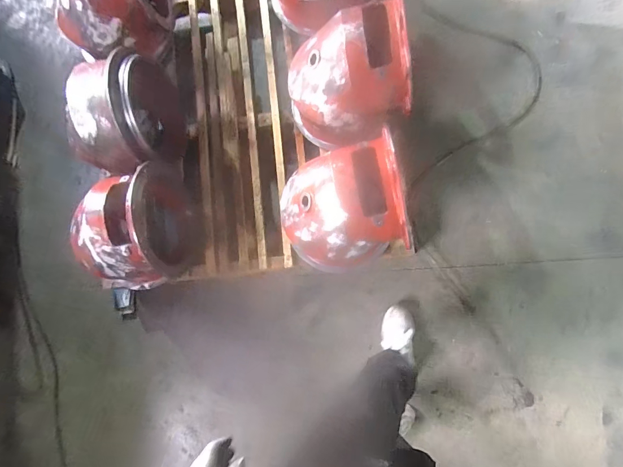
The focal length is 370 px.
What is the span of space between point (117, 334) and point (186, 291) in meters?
0.39

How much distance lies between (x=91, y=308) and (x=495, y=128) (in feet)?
5.39

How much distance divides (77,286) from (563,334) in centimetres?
176.5

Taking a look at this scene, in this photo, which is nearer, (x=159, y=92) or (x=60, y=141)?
(x=159, y=92)

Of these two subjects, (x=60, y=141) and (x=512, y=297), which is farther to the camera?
(x=60, y=141)

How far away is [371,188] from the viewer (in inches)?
35.54

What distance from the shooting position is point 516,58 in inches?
50.43

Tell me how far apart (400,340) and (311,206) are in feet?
1.84

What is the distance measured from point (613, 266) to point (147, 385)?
1.70m

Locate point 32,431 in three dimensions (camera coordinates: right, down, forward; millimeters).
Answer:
(-1061, 761, 1477)

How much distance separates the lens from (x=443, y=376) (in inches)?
48.20

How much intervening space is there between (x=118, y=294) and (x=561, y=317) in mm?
1591

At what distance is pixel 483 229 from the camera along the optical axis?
4.062 ft

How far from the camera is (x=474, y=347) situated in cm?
121.7

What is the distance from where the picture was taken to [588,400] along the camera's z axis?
109.3cm

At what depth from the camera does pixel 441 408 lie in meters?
1.21

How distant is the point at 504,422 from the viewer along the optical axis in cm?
115.2

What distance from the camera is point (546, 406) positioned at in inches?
44.28

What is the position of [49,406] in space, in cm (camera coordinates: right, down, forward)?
(-101.0, 67.5, 149.7)

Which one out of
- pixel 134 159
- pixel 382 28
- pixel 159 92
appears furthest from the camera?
pixel 159 92

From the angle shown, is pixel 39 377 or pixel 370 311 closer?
pixel 370 311

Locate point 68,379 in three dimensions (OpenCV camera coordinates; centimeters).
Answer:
(-93.4, 56.9, 149.4)

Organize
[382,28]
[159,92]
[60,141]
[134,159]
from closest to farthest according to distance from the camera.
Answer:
[382,28]
[134,159]
[159,92]
[60,141]
